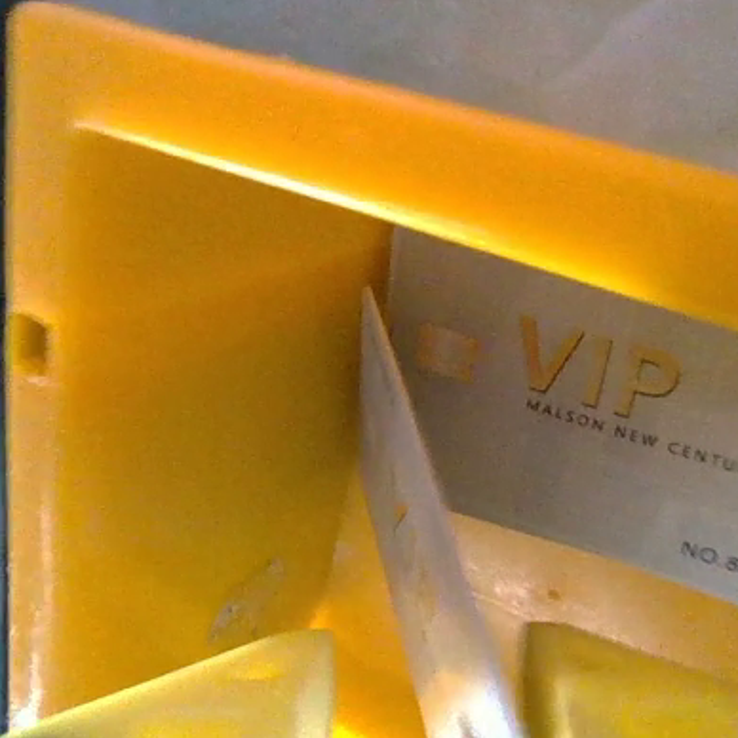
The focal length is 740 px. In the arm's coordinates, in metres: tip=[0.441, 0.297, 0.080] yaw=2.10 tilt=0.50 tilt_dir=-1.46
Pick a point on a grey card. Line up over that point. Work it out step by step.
Grey card: at (657, 427)
Spot straight below the gripper: (543, 515)
Error right in the picture ≈ 0.019 m
Error up in the picture ≈ 0.019 m
Picture right, in the arm's axes = (cos(yaw), sin(yaw)) = (cos(2.10), sin(2.10)) = (-0.505, 0.863)
Picture up, in the arm's axes = (-sin(yaw), cos(yaw)) = (-0.863, -0.505)
Move = error right × picture right + error up × picture up = 0.019 × (-0.505, 0.863) + 0.019 × (-0.863, -0.505) = (-0.026, 0.007) m
Target = tip + move = (0.441, 0.297) + (-0.026, 0.007) = (0.415, 0.304) m
Length of the move = √((-0.026)² + 0.007²) = 0.027 m
Already lined up (within 0.02 m)? 0.027 ≥ 0.02, so no
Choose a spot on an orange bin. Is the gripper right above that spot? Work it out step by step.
Orange bin: at (181, 350)
Spot straight below the gripper: (543, 515)
Error right in the picture ≈ -0.034 m
Error up in the picture ≈ 0.037 m
Picture right, in the arm's axes = (cos(yaw), sin(yaw)) = (cos(2.10), sin(2.10)) = (-0.505, 0.863)
Picture up, in the arm's axes = (-sin(yaw), cos(yaw)) = (-0.863, -0.505)
Move = error right × picture right + error up × picture up = -0.034 × (-0.505, 0.863) + 0.037 × (-0.863, -0.505) = (-0.015, -0.048) m
Target = tip + move = (0.441, 0.297) + (-0.015, -0.048) = (0.426, 0.249) m
Length of the move = √((-0.015)² + (-0.048)²) = 0.050 m
Lined up (within 0.02 m)? 0.050 ≥ 0.02, so no
